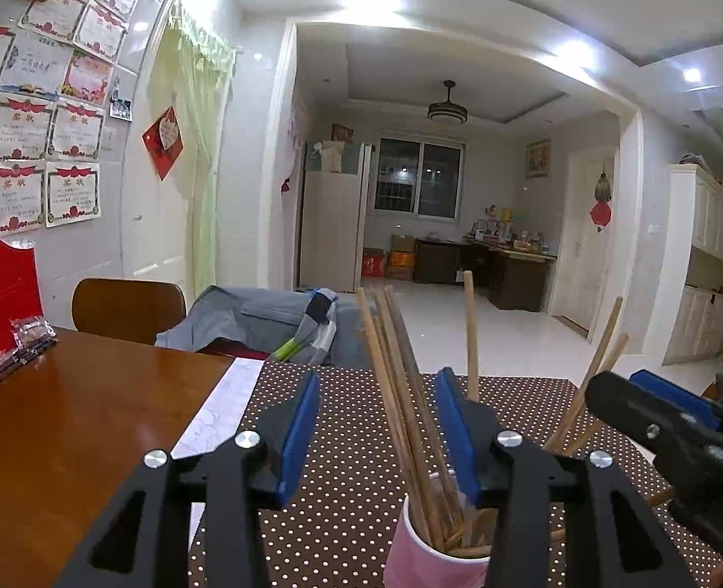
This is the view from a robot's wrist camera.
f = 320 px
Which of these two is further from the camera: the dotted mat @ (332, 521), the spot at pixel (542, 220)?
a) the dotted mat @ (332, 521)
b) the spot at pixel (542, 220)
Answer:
b) the spot at pixel (542, 220)
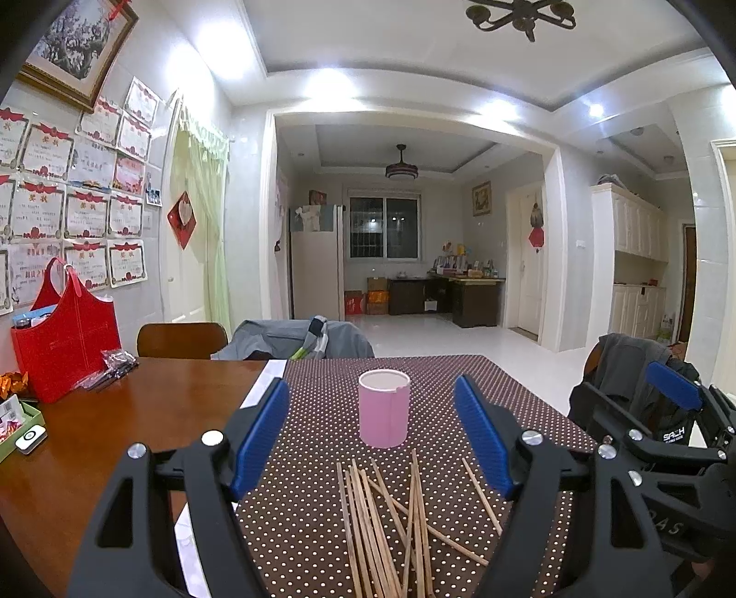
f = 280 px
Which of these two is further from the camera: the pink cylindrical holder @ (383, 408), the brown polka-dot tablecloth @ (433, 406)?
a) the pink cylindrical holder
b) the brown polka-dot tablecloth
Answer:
b) the brown polka-dot tablecloth
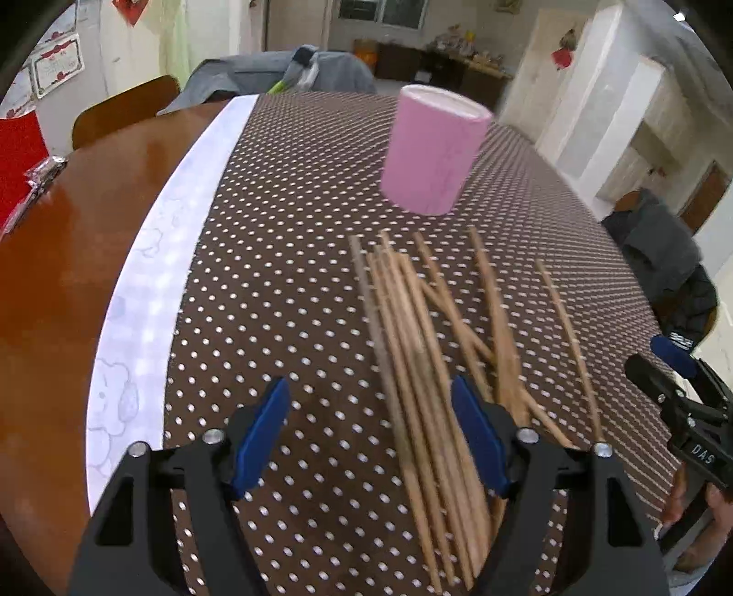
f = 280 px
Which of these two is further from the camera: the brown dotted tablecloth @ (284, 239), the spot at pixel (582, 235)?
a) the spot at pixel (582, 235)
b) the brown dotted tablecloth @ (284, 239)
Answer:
a) the spot at pixel (582, 235)
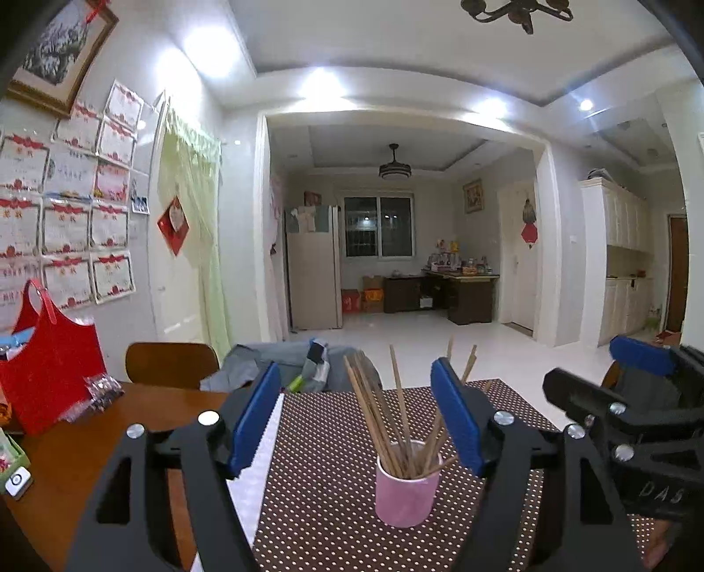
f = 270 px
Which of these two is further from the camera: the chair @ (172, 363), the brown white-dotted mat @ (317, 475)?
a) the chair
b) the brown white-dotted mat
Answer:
a) the chair
